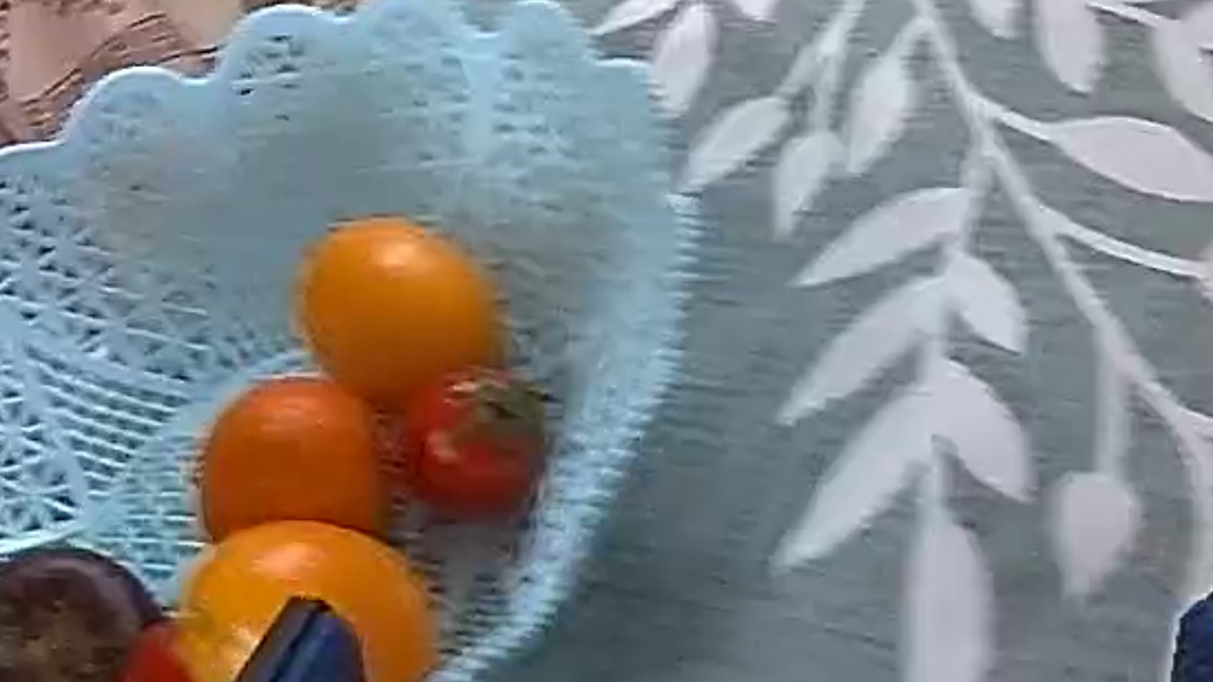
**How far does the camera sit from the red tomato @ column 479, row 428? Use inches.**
around 9.1 inches

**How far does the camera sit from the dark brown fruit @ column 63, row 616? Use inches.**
around 8.6 inches

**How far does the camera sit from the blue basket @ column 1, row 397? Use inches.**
around 11.1 inches

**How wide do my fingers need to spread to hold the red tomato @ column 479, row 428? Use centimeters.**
around 2.6 centimeters

